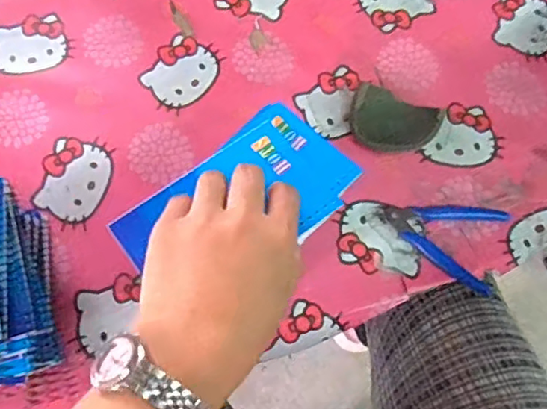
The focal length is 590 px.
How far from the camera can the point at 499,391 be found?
1.698 feet

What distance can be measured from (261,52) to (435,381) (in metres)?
0.374

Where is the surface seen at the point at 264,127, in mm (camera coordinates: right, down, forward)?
(-6, -53, 408)

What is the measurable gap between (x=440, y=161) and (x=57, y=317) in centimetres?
39.2

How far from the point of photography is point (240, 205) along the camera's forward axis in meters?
0.312

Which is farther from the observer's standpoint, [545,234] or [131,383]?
[545,234]

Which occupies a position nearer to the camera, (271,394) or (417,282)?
(417,282)

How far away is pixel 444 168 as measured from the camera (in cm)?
58.7

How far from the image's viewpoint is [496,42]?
645mm

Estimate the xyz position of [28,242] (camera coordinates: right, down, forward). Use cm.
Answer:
(-20.2, 3.1, 48.5)

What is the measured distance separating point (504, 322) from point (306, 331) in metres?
0.195

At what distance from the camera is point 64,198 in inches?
22.28

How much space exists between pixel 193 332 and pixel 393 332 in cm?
34.8

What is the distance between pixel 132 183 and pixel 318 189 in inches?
9.59

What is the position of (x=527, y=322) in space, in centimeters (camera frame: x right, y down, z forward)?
(55.8, 26.0, 128.5)

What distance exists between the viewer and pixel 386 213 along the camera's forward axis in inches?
22.18

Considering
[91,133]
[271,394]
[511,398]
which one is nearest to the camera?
[511,398]

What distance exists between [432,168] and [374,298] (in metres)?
0.148

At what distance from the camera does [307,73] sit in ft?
2.036

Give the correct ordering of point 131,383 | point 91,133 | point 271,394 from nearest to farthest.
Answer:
point 131,383
point 91,133
point 271,394

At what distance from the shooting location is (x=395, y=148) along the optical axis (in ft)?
1.933

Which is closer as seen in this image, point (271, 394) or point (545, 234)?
point (545, 234)

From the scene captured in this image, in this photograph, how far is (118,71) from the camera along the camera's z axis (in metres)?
0.617
